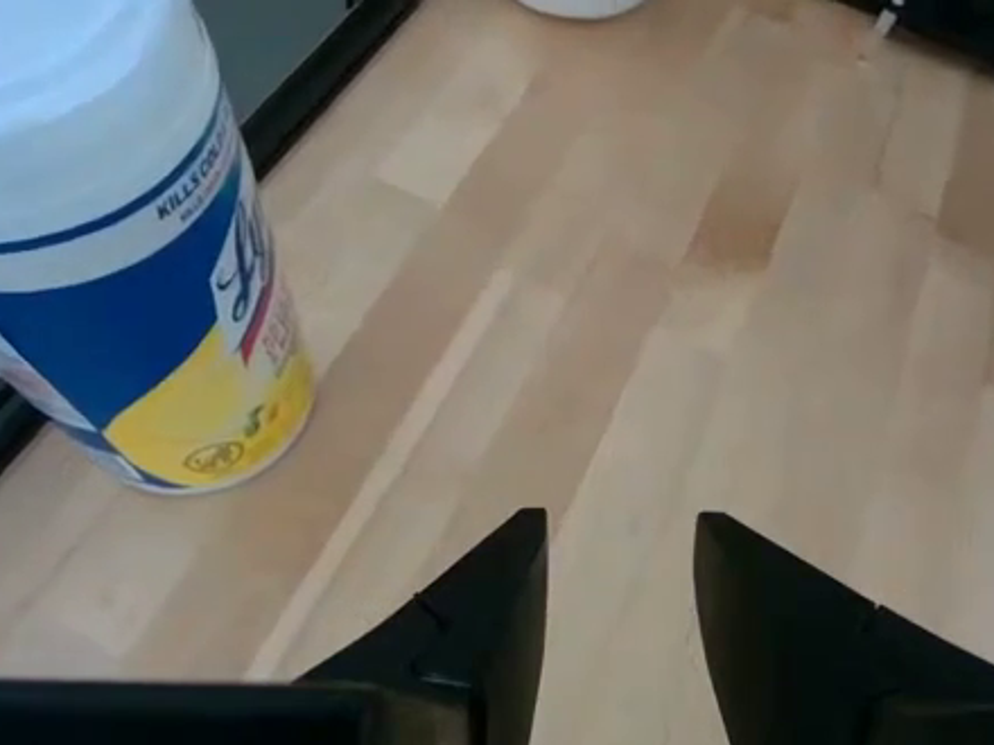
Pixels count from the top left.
### Is the target, the yellow label located at (211, 423), left or right of where the fingers are?
From what I can see, left.

### Along the approach vector, what's the offset from the TCP to the yellow label located at (211, 423) in cm?
17.1 centimetres more.

